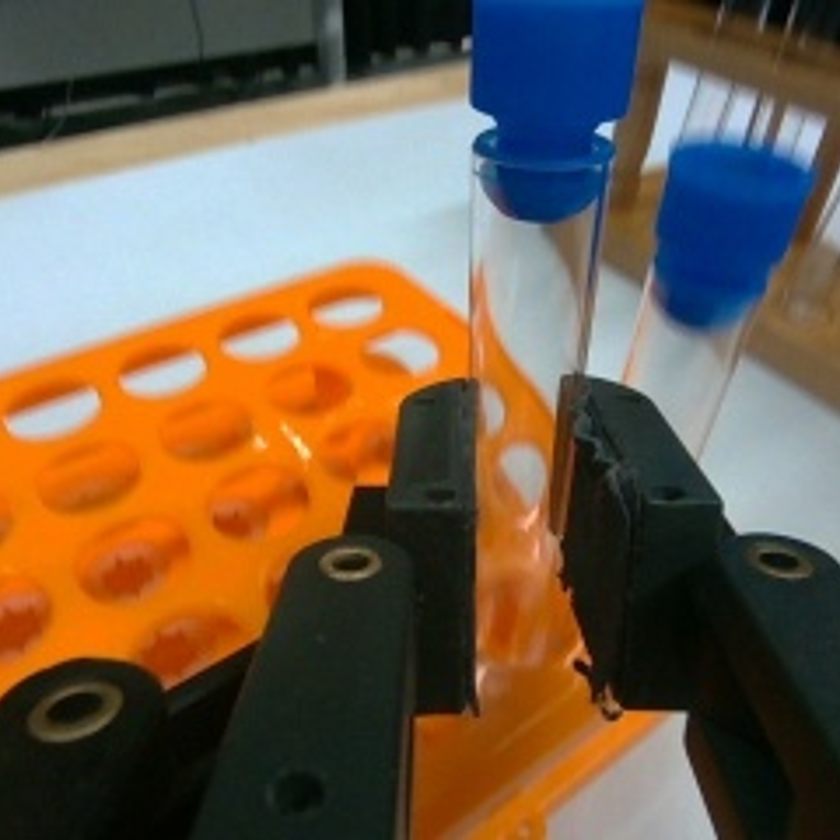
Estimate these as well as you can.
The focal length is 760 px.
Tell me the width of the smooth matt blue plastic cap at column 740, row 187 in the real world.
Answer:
Roughly 1.4 cm
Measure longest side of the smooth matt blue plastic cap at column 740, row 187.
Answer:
Roughly 2.1 cm
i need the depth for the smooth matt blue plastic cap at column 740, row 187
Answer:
Roughly 8.2 cm
